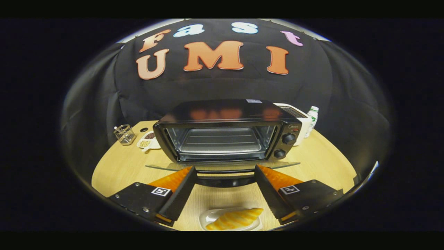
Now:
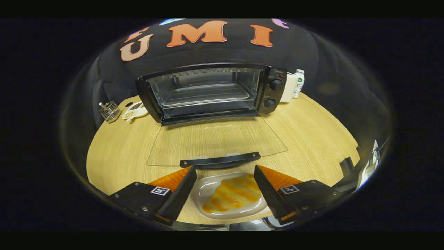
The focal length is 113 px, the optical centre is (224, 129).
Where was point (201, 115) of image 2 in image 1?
[214, 162]
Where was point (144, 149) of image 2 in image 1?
hidden
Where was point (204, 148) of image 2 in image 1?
[214, 194]
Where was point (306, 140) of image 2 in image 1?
hidden
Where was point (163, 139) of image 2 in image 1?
hidden
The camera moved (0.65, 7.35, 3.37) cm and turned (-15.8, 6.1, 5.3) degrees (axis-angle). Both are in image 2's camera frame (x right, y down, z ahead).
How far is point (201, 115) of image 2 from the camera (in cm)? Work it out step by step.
In image 1: (214, 162)
Lens distortion: too large to triangulate
Estimated depth ≈ 32.1 cm
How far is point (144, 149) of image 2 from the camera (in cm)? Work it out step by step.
In image 1: hidden, so can't triangulate
Estimated depth ≈ 25.3 cm
